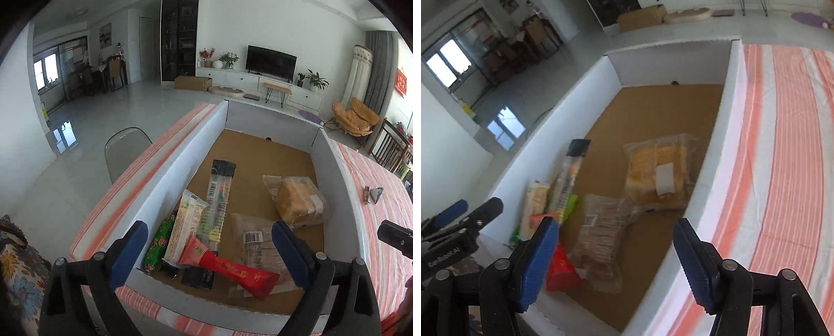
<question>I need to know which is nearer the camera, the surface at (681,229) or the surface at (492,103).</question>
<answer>The surface at (681,229).</answer>
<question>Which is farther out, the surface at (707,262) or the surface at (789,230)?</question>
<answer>The surface at (789,230).</answer>
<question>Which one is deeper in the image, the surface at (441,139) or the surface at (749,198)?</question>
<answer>The surface at (441,139).</answer>
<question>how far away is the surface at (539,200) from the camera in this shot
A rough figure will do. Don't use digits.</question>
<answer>Thirty-four centimetres.</answer>
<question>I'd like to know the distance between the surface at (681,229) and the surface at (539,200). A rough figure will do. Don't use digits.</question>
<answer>Thirty centimetres.</answer>
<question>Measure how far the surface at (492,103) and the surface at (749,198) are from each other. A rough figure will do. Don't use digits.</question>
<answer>Four hundred five centimetres.</answer>
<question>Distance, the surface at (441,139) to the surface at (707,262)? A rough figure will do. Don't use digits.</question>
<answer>Two hundred nine centimetres.</answer>
